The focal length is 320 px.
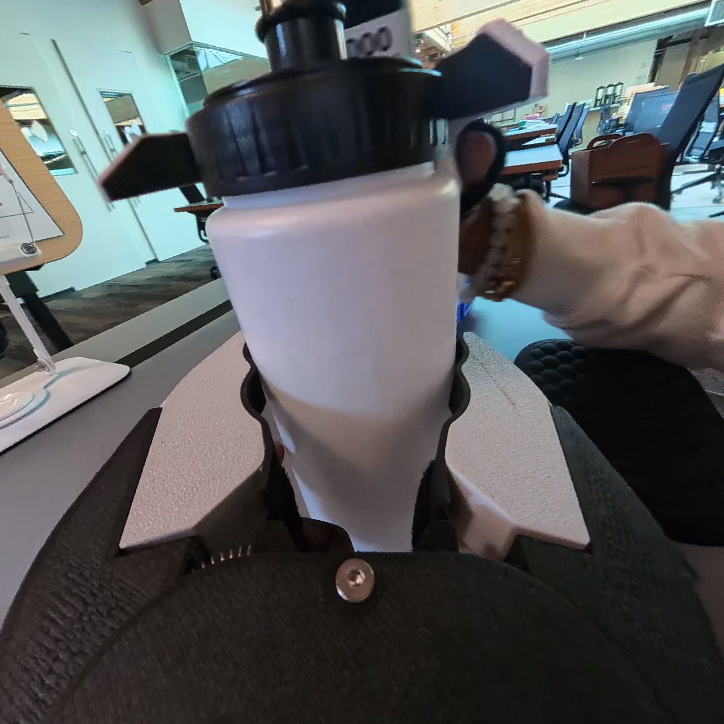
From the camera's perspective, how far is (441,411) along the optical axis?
0.105 metres

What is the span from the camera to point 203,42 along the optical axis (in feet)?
13.773

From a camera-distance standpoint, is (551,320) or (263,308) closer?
(263,308)

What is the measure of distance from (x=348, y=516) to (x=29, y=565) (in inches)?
9.55

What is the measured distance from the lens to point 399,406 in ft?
0.302

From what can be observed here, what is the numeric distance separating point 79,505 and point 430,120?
0.348 feet

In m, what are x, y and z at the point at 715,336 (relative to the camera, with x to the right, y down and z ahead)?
(0.239, -0.018, 0.222)

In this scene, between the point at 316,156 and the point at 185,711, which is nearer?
the point at 185,711

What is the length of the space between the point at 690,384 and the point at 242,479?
0.314 m

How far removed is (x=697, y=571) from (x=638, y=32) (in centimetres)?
812.6

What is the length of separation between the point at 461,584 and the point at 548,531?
0.022 metres

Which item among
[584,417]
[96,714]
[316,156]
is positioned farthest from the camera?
[584,417]

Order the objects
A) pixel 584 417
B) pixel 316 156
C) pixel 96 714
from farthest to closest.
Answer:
pixel 584 417, pixel 316 156, pixel 96 714

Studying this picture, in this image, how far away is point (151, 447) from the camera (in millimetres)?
76

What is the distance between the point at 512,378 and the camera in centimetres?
9.8

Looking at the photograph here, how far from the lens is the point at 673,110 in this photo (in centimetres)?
162.6

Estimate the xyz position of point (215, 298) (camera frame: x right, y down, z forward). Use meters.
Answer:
(-0.290, -0.127, 0.632)

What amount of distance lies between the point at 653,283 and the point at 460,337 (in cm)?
19.7

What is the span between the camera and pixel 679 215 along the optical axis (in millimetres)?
2893

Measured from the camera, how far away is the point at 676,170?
3.862 meters

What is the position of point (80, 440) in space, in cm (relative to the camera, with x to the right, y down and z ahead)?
(-27.2, 7.5, 31.1)

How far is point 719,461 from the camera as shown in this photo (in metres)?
0.187
